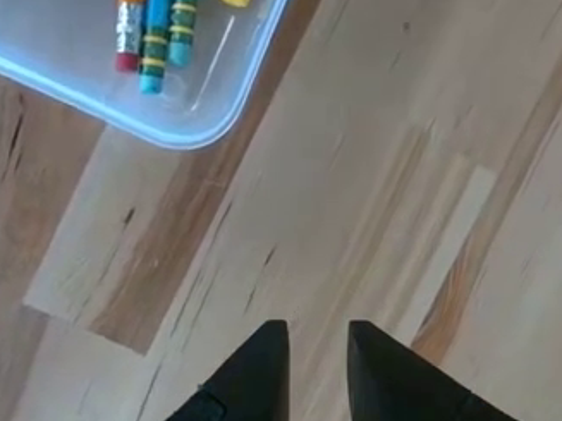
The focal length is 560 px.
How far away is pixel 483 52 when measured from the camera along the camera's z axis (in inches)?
8.07

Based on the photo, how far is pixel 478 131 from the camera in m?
0.207

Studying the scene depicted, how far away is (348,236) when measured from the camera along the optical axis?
0.201m

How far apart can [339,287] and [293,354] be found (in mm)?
30

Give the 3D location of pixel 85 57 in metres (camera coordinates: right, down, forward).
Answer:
(-0.061, -0.047, 0.175)

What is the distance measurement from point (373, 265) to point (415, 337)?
0.111 feet

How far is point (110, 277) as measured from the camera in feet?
0.605

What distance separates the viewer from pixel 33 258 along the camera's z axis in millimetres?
179

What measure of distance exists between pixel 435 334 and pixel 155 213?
0.114 meters

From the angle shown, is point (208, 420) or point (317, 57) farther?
point (317, 57)

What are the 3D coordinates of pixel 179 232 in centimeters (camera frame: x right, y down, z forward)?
(-3.4, 0.8, 18.8)

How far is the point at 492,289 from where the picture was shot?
8.46 inches

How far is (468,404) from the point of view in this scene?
0.070 metres

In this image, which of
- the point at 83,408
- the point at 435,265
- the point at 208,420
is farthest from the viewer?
the point at 435,265

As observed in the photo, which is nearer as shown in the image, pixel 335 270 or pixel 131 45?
pixel 131 45

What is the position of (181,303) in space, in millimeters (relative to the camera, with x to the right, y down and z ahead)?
(-34, 32, 190)

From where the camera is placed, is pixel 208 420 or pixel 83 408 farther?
pixel 83 408

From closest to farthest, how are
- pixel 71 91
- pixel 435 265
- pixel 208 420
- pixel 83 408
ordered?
1. pixel 208 420
2. pixel 71 91
3. pixel 83 408
4. pixel 435 265

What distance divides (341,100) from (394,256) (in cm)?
6.0

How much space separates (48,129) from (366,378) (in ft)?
0.445

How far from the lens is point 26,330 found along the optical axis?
0.590ft

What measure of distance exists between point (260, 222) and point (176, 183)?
0.032 m

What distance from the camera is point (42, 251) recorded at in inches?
7.04
